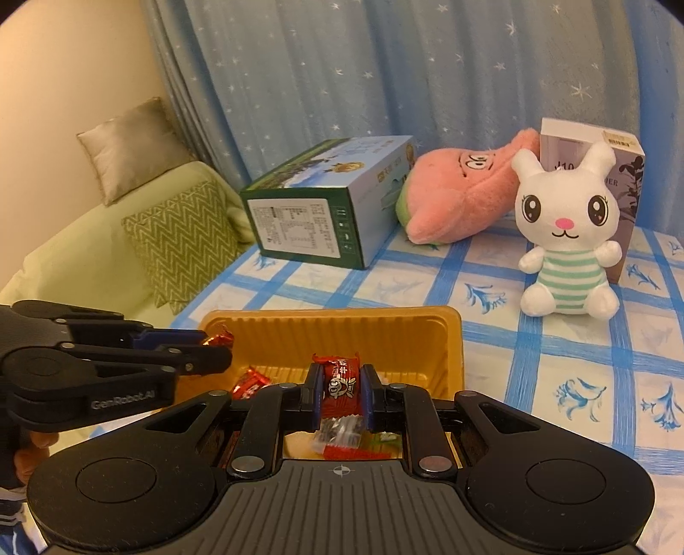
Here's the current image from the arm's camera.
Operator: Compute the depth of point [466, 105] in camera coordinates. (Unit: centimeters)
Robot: 51.9 centimeters
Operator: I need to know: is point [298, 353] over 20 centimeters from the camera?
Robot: Yes
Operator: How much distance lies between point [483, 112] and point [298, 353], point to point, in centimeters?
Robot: 56.7 centimeters
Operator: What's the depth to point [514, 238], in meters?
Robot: 0.436 meters
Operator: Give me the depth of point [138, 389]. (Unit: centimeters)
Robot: 11.6 centimeters
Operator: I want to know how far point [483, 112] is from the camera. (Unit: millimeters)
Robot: 514 millimeters
